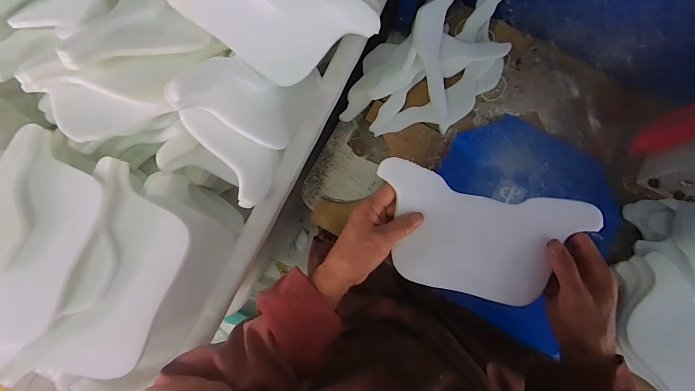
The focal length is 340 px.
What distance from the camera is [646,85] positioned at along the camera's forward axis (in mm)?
577

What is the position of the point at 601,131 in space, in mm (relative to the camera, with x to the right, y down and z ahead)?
(436, -110, 586)

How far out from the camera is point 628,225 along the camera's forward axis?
1.792 ft

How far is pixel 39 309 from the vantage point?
363mm

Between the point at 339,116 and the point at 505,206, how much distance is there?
0.300m

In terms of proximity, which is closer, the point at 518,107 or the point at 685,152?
the point at 685,152

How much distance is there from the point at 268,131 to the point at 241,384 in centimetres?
28.5

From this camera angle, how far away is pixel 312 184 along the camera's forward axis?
57.4 cm

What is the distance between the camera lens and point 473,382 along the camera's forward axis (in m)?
0.484

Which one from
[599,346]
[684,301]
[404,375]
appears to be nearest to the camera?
[599,346]

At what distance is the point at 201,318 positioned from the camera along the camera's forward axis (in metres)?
0.420

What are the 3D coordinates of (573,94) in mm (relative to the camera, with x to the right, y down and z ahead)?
(394, -176, 595)

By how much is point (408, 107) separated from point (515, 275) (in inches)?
12.16

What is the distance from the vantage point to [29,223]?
1.231 ft

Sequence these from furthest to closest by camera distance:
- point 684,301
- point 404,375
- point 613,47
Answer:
point 613,47 > point 684,301 > point 404,375

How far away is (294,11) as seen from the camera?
1.300ft

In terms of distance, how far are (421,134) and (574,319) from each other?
342 mm

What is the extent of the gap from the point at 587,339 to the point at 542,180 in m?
0.275

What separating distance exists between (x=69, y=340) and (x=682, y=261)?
0.815m

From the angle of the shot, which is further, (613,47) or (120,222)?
(613,47)

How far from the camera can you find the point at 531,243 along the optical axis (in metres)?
0.405

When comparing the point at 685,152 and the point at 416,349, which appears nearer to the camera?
the point at 685,152

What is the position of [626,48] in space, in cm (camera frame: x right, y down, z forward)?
(45.5, -24.0, 55.7)
